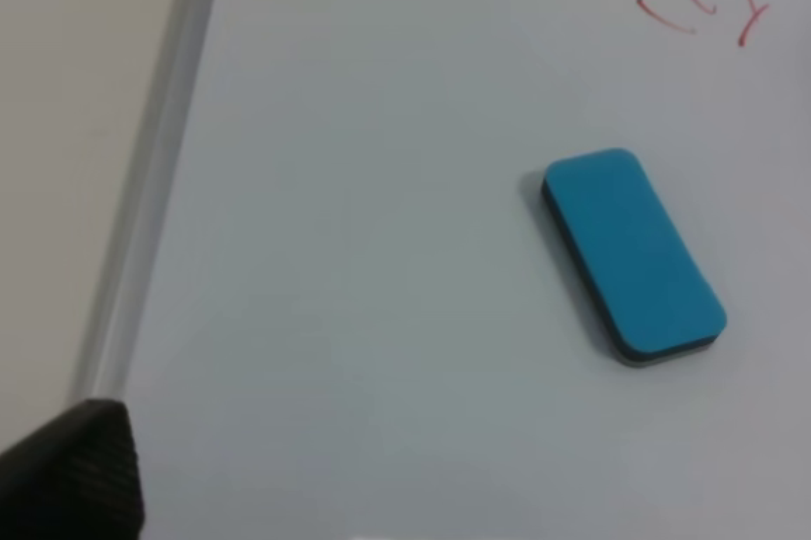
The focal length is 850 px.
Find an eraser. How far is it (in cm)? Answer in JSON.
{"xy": [660, 309], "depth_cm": 37.9}
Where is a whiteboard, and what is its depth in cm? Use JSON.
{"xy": [372, 358], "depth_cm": 38.1}
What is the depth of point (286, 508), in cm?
33.9
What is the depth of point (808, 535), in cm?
34.6
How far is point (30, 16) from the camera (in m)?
0.508
